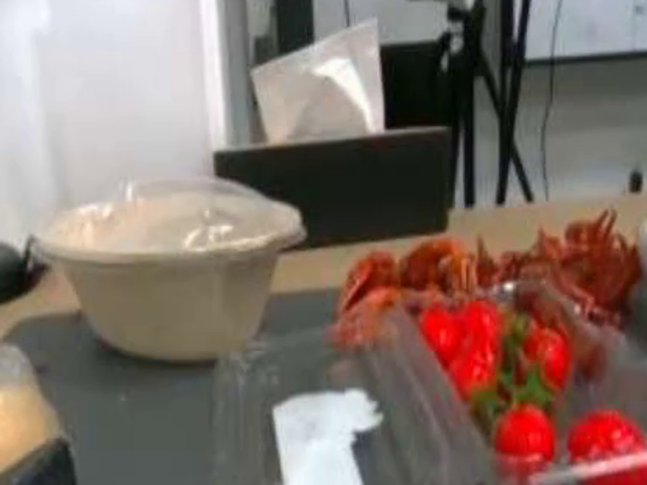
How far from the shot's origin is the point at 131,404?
448 millimetres

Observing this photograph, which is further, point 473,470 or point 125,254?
point 125,254

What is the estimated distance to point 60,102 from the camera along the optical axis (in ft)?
2.619

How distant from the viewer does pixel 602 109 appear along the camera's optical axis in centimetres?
296.3

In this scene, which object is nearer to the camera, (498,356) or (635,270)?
(498,356)

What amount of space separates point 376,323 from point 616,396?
0.507ft

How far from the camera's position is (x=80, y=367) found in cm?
50.9

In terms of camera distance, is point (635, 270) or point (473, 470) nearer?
point (473, 470)

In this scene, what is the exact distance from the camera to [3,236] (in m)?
0.845

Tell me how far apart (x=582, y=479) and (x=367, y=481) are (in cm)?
9.4

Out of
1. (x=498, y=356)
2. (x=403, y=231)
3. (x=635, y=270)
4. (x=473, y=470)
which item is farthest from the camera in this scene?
(x=403, y=231)

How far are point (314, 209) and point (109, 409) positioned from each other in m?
0.341

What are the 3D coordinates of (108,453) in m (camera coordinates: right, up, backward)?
(-0.113, -0.084, -0.393)

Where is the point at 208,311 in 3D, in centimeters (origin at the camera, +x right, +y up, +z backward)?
(-7.1, -3.3, -47.0)

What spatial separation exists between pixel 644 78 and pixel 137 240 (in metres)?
2.789

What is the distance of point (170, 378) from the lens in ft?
1.566

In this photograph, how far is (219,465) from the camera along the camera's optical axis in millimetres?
353

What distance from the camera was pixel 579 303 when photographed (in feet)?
1.488

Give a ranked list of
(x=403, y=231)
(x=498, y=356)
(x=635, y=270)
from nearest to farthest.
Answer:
1. (x=498, y=356)
2. (x=635, y=270)
3. (x=403, y=231)

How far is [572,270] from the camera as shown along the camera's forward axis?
53.3cm

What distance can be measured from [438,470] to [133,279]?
230 mm

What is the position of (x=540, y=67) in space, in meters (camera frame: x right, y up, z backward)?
(0.770, 0.457, -2.775)

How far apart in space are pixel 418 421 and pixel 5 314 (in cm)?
44.0
